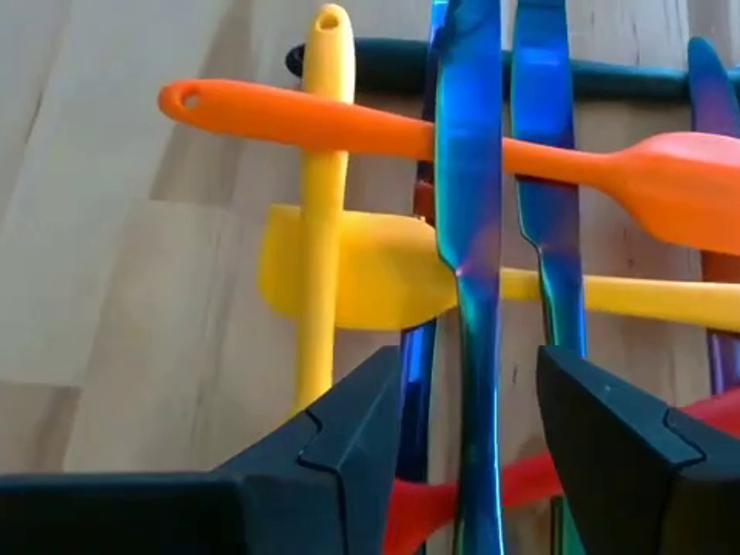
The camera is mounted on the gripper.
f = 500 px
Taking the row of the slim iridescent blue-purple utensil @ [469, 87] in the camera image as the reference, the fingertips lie below it.
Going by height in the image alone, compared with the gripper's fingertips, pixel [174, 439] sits lower.
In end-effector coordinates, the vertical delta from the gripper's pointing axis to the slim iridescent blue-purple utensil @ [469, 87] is 6 cm up.
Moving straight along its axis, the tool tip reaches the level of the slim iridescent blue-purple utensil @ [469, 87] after 7 cm.
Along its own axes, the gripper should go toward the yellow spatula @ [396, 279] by 2 cm left and 0 cm up.
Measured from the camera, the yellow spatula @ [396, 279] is 16 cm away.
